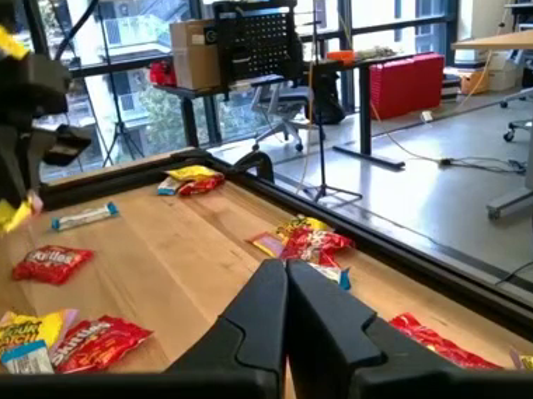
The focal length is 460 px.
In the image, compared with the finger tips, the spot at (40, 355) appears lower.
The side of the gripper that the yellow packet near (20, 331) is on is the left.
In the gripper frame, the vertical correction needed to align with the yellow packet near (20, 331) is 19 cm down.
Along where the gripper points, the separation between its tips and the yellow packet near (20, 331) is 23 cm.
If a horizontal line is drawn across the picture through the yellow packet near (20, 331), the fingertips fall above it.
